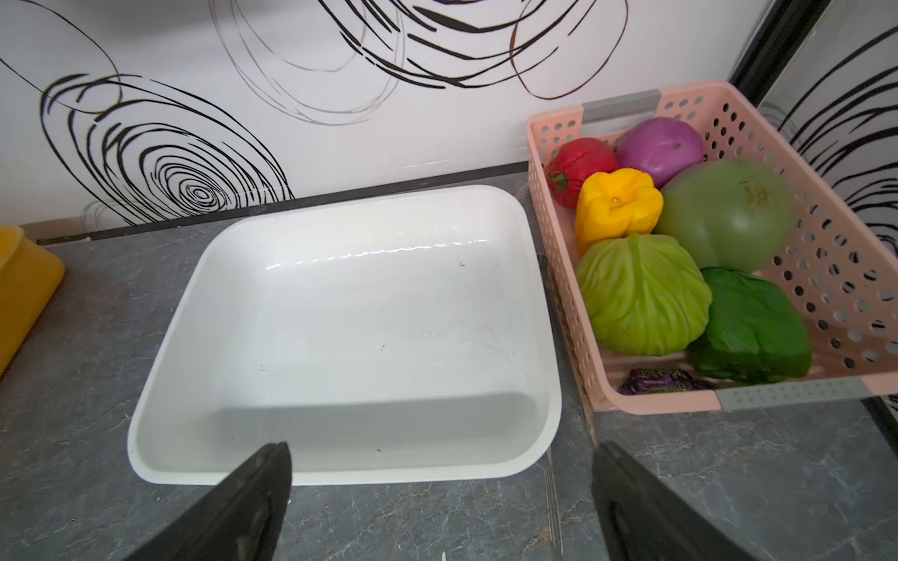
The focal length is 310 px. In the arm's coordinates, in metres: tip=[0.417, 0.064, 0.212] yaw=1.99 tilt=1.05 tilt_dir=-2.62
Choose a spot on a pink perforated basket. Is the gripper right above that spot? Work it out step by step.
Pink perforated basket: at (656, 398)
Spot straight below the gripper: (477, 479)
Error right in the picture: about 0.116 m
Error up in the picture: about 0.040 m
Picture right, in the arm's axes = (cos(yaw), sin(yaw)) = (cos(1.99), sin(1.99)) = (-0.407, 0.913)
Picture up, in the arm's axes = (-sin(yaw), cos(yaw)) = (-0.913, -0.407)
Move = error right * picture right + error up * picture up = 0.116 * (-0.407, 0.913) + 0.040 * (-0.913, -0.407) = (-0.084, 0.090) m
Goal = tip + move = (0.417, 0.064) + (-0.084, 0.090) = (0.333, 0.154) m
Distance to move = sqrt((-0.084)^2 + 0.090^2) = 0.123 m
Lined up (within 0.02 m)? 0.123 >= 0.02, so no
